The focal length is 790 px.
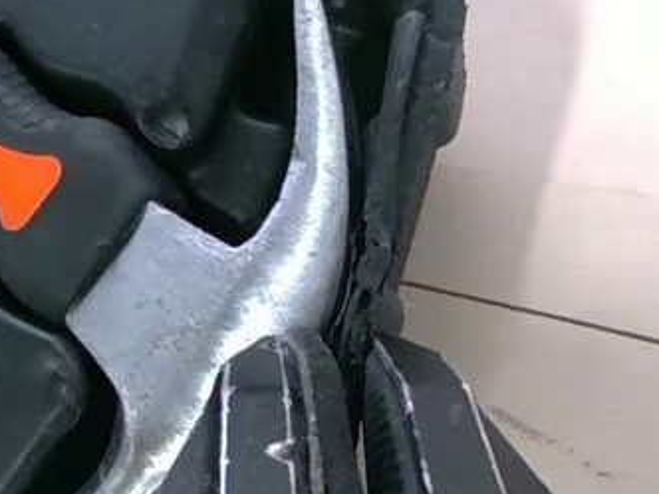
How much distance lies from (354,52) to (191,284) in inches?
1.66

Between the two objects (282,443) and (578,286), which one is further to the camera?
(578,286)

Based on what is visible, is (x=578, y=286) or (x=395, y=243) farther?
(x=578, y=286)

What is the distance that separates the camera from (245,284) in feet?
0.327

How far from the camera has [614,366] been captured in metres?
0.124

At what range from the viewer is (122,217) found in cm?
10.5

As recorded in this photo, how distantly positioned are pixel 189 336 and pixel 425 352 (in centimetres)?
3.1

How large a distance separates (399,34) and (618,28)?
53mm

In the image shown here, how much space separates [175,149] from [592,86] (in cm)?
7.0

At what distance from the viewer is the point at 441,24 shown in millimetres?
101

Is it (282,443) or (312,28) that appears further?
(312,28)

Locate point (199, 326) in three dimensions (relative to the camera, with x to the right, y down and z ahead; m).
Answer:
(-0.017, 0.010, 0.100)

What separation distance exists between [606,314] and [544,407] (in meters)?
0.017

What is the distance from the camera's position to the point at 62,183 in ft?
0.351

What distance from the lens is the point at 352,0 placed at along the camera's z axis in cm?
11.5

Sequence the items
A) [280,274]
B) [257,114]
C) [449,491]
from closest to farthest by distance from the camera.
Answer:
[449,491] → [280,274] → [257,114]

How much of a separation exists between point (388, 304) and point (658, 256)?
0.167 feet

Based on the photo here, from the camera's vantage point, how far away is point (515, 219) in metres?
0.134

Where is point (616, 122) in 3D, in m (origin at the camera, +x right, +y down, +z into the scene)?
(0.046, -0.020, 0.133)

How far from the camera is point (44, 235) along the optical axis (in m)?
0.107

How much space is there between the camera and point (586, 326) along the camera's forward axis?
12.7cm

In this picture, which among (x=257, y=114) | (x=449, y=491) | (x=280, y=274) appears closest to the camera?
(x=449, y=491)

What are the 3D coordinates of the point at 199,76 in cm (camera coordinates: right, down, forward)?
(-1.9, -2.4, 11.2)
